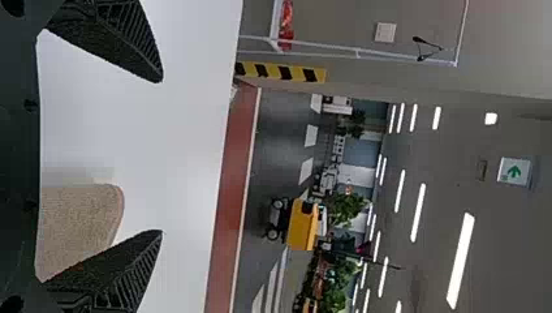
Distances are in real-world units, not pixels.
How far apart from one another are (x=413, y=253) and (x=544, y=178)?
13.533ft

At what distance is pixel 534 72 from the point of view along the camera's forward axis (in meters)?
1.689

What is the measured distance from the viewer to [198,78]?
18.21 inches

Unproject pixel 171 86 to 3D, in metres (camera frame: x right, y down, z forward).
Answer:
(-0.149, -0.097, 0.399)

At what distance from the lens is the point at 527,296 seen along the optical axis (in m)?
2.382

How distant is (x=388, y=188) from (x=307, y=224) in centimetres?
702.0

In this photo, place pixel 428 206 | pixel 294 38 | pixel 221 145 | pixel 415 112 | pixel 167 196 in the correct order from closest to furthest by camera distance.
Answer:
pixel 167 196 → pixel 221 145 → pixel 294 38 → pixel 428 206 → pixel 415 112

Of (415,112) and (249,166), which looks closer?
(249,166)

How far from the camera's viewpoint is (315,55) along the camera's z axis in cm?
192.2

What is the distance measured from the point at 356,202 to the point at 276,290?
454.9 cm

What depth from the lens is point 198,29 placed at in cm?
43.9

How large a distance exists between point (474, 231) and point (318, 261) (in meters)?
10.126

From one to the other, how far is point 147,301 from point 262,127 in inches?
130.76

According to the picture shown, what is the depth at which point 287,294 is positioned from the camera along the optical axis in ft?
23.860

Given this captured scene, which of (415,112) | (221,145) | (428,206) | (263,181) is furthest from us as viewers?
(415,112)

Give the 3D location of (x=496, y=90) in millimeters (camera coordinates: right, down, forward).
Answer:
(1378, -404, 1744)

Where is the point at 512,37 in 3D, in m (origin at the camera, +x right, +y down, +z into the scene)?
(1.447, -0.724, 1.711)

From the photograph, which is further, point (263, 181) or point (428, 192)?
point (428, 192)

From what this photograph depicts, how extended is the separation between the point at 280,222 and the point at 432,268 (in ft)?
8.835

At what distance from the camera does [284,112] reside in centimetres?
460.1

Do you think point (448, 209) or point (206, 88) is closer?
point (206, 88)

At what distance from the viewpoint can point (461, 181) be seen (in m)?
4.125

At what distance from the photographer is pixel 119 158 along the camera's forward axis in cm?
33.0
